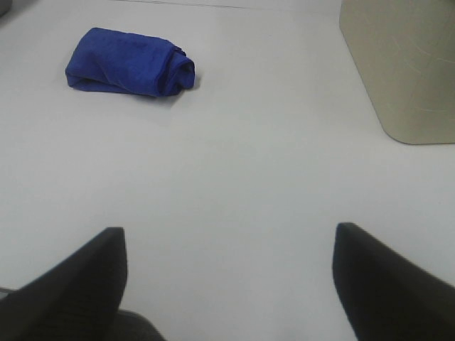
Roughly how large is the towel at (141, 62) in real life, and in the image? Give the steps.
Real size ~ 16.6 cm
Edge pixels: (71, 57), (194, 67)
Apparent size = sqrt((194 - 71)**2 + (67 - 57)**2) = 123 px
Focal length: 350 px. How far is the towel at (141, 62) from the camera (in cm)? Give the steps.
Distance = focal length * real size / apparent size = 350 * 16.6 / 123 = 47.2 cm
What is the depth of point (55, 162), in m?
0.422
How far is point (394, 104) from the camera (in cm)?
40.4
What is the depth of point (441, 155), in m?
0.424
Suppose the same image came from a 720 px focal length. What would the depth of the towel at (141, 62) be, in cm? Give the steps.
Distance = focal length * real size / apparent size = 720 * 16.6 / 123 = 97.2 cm
